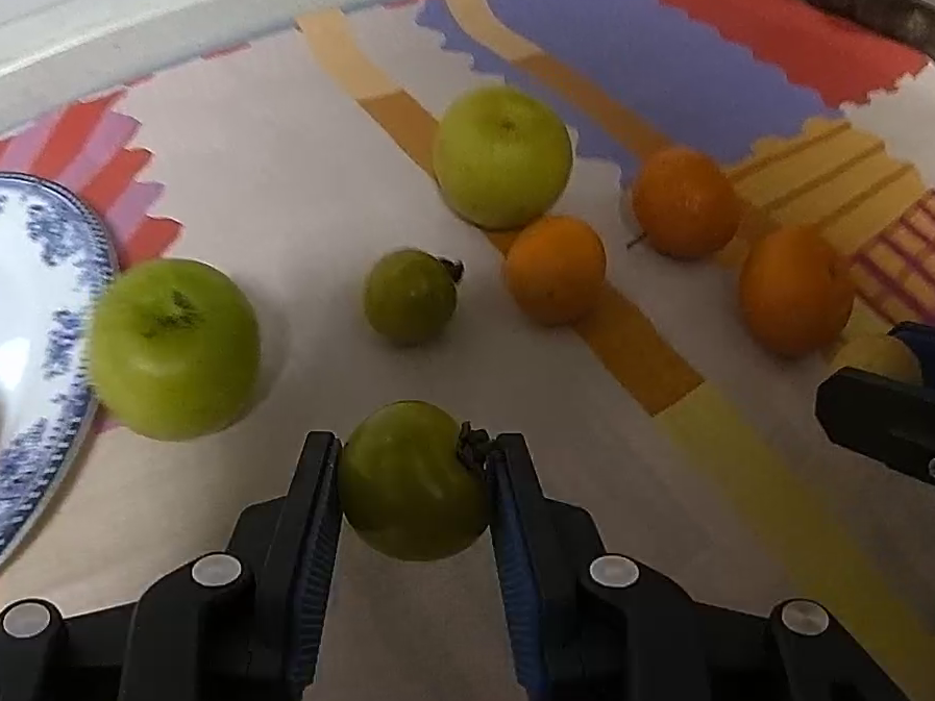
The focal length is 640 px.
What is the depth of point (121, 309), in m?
0.150
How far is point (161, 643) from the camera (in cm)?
6.0
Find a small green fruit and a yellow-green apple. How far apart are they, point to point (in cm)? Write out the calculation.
Small green fruit: pixel (409, 294), depth ~ 18.5 cm
Yellow-green apple: pixel (501, 155), depth ~ 20.0 cm
Gap in the image plane ~ 5.3 cm
Depth gap = 20.0 - 18.5 = 1.5 cm
Total distance = sqrt(gap in the image plane**2 + depth gap**2) = sqrt(5.3**2 + 1.5**2) = 5.5 cm
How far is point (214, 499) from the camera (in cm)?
16.2
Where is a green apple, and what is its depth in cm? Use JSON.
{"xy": [172, 348], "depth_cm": 14.7}
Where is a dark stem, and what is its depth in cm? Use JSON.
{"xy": [475, 447], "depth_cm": 10.9}
